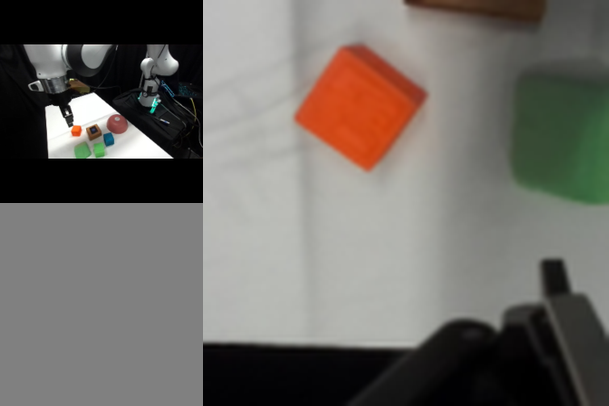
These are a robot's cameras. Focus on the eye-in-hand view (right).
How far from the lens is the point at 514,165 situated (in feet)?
1.150

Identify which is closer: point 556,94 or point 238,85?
point 556,94

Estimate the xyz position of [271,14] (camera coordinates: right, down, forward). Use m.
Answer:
(-0.085, -0.124, 0.363)

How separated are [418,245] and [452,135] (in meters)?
0.088

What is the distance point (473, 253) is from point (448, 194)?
5.1cm

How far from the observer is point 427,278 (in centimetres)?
40.2

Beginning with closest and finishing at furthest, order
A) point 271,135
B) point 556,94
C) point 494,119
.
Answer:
point 556,94, point 494,119, point 271,135

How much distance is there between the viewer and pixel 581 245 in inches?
14.73

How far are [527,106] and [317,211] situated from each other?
0.174 m

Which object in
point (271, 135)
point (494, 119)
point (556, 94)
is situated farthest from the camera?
point (271, 135)

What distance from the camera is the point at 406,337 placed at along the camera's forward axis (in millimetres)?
419

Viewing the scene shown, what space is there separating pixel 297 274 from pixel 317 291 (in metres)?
0.020

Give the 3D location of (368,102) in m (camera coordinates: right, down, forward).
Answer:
(-0.021, -0.061, 0.321)

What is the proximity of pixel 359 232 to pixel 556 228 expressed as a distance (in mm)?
150

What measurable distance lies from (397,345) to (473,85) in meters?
0.217

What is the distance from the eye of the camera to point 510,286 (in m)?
0.393

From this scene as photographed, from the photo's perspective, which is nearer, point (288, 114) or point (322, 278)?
point (288, 114)

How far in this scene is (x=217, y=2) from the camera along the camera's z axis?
0.366 metres

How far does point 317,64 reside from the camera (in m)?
0.368

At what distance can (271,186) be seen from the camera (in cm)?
39.8

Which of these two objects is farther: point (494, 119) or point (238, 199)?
point (238, 199)

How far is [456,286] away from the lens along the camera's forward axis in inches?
15.75

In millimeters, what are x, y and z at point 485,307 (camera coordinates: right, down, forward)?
(64, 85, 401)
